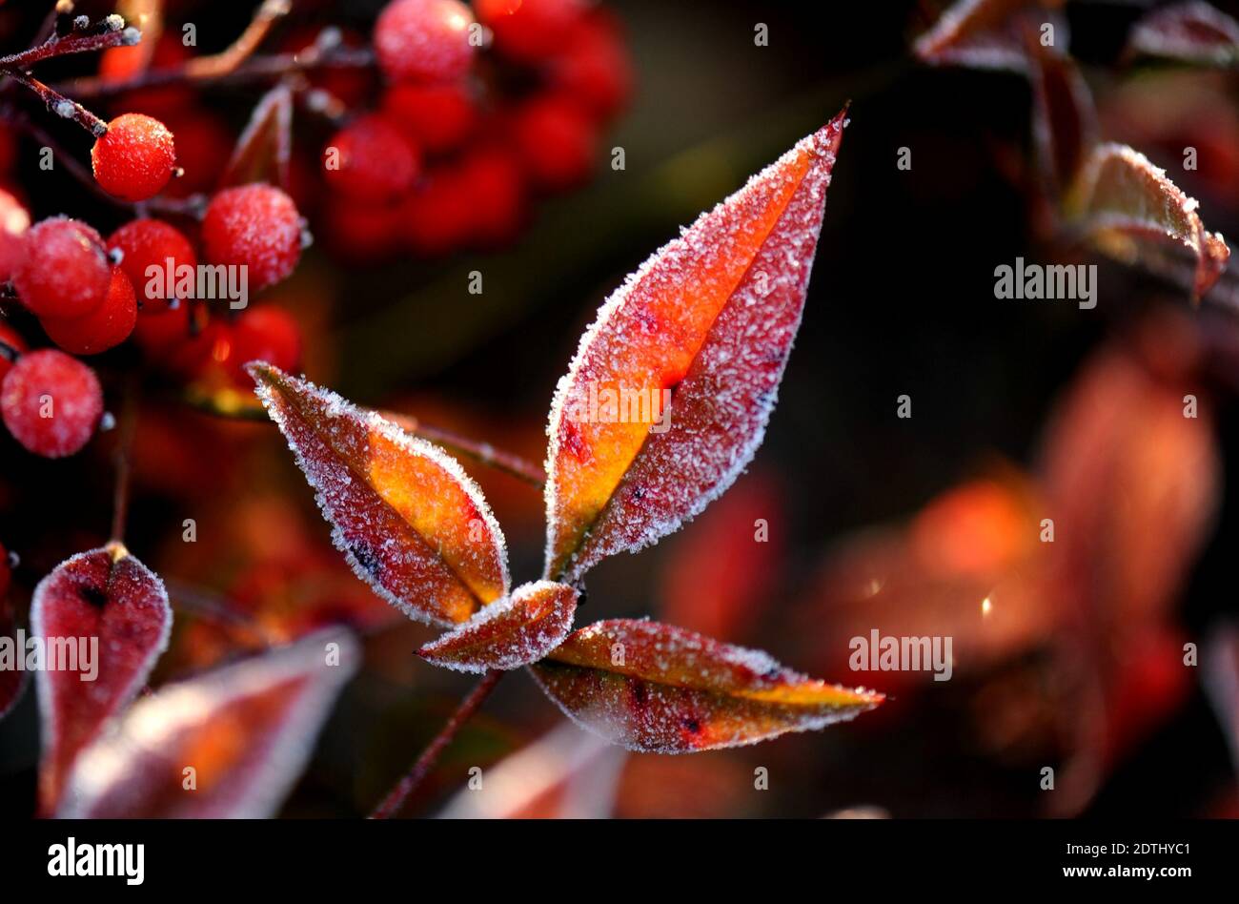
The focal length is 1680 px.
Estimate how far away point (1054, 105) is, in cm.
15.5
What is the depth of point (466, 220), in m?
0.176
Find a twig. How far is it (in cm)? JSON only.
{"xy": [124, 462], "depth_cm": 13.6}
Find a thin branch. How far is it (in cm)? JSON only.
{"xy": [436, 747], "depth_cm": 12.9}
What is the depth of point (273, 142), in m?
0.137
